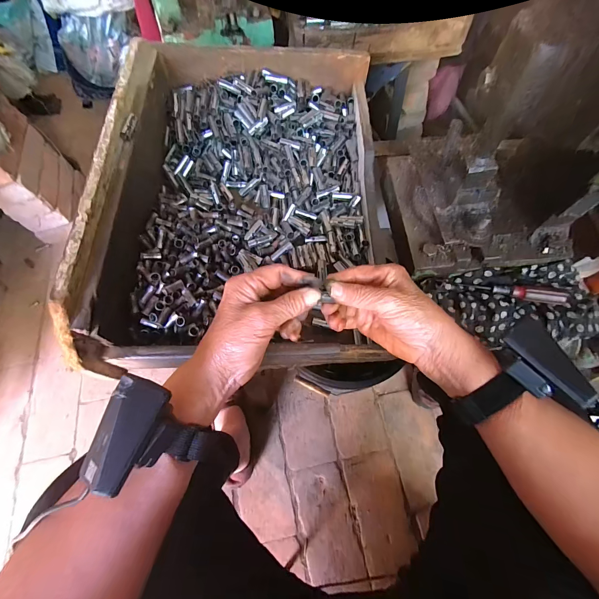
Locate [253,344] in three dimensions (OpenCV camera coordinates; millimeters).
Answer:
(-38, 37, 251)

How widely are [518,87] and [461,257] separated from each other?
0.189 m

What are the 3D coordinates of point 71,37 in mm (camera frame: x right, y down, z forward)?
(-758, -873, 1017)

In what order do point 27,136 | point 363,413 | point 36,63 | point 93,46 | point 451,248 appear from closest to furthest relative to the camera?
point 451,248
point 363,413
point 27,136
point 93,46
point 36,63

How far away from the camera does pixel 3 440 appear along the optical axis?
0.714 metres

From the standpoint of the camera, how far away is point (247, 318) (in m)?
0.248

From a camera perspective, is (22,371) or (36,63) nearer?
(22,371)

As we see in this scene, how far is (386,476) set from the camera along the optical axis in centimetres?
66.6

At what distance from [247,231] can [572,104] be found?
369mm

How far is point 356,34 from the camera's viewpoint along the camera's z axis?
0.545m

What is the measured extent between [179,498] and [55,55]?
5.746 ft

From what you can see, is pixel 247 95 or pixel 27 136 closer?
pixel 247 95

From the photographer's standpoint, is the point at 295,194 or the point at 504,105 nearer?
the point at 504,105

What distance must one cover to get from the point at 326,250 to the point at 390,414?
1.541ft

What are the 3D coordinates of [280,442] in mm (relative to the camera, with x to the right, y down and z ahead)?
(-44, 329, 702)

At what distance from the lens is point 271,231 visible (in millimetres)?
463

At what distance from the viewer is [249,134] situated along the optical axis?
0.498 metres

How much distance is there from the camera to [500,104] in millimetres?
293

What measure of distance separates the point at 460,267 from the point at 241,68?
0.463 m

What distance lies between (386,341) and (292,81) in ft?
1.539

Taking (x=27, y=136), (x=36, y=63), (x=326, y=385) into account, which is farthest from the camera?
(x=36, y=63)

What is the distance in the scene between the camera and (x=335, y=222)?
45.2 cm

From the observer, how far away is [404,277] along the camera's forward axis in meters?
0.293
